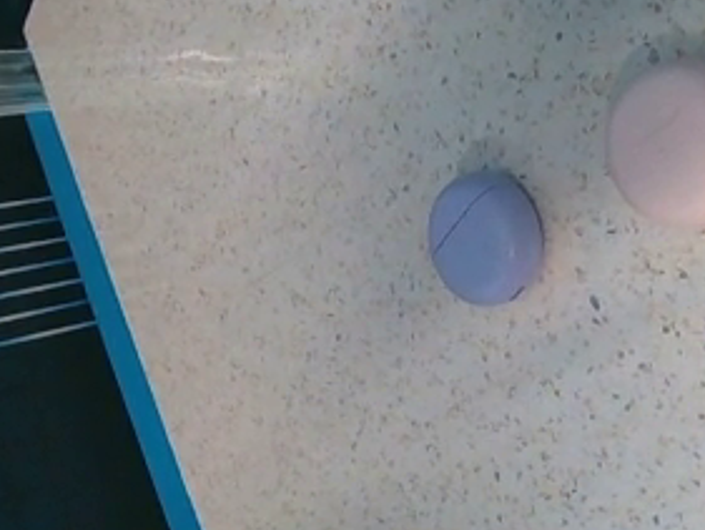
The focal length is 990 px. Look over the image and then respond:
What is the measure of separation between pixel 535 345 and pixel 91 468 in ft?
1.47

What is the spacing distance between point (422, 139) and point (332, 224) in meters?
0.08

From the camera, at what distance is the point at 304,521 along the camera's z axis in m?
0.54

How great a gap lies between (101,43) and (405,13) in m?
0.31

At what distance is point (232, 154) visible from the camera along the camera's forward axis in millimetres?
531

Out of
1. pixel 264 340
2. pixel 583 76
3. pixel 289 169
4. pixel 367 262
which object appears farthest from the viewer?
pixel 264 340

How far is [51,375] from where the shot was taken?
0.73 meters

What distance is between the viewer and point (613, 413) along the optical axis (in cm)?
34.6

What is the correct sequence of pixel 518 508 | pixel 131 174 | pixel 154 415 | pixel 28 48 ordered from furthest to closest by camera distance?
pixel 28 48
pixel 154 415
pixel 131 174
pixel 518 508

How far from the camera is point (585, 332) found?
35.1 cm

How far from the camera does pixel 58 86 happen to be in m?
0.72

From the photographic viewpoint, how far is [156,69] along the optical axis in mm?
585

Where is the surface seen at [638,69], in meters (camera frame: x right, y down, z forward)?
(0.090, -0.062, 0.315)

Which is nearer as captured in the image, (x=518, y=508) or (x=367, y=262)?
(x=518, y=508)

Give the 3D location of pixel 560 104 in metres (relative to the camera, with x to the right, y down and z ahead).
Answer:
(0.071, -0.055, 0.343)

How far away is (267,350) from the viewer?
0.54m

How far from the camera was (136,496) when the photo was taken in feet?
2.37

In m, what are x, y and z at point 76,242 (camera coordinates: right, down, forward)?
(-0.216, -0.017, 0.765)

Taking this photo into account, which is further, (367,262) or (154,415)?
(154,415)

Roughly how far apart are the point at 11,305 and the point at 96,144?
0.498ft

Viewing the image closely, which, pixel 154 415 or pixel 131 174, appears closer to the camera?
pixel 131 174

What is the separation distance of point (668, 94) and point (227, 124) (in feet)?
0.96

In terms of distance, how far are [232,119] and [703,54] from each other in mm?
284
